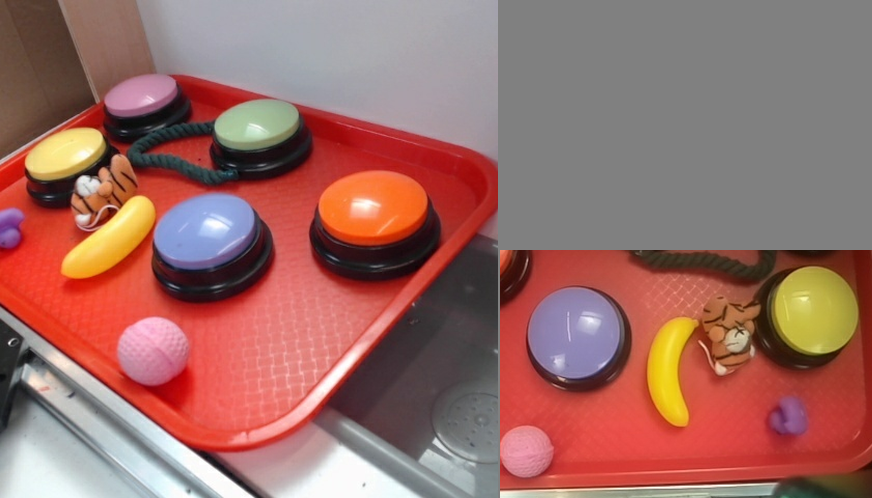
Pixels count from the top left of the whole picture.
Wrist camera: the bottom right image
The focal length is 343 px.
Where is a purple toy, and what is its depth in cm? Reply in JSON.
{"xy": [788, 417], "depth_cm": 27.0}
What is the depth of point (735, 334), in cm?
26.3
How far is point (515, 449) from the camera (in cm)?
27.2
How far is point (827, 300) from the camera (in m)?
0.26
